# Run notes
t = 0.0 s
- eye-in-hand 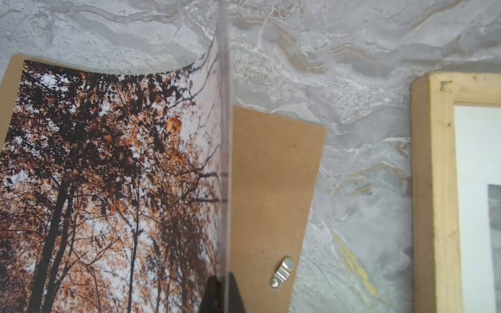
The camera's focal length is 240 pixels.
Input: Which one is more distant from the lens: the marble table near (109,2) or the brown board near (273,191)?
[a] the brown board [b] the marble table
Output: b
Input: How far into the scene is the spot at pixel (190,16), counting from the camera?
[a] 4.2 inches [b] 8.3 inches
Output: b
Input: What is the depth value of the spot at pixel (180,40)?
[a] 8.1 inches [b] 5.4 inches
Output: a
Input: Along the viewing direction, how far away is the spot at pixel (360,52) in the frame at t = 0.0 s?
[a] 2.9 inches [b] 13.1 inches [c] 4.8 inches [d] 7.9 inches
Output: d
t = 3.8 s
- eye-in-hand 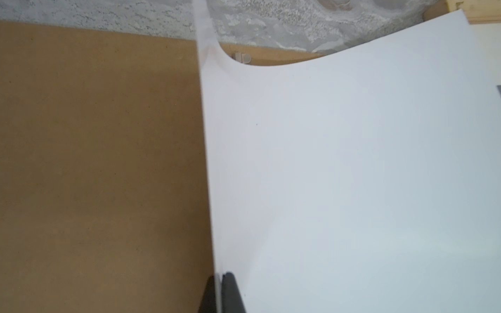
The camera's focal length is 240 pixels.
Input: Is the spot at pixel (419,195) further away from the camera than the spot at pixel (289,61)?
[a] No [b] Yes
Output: a
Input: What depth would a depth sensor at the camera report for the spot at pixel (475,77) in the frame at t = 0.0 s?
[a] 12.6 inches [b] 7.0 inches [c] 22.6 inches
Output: b
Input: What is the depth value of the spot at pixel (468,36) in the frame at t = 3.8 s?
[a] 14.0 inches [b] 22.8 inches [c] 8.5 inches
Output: c
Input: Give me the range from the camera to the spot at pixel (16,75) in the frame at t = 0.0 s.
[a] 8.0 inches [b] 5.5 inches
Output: a
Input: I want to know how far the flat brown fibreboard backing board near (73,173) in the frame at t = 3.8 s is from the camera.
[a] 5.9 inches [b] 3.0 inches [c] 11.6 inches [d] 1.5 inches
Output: a
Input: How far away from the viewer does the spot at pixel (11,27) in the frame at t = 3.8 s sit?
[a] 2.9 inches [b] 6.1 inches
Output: b
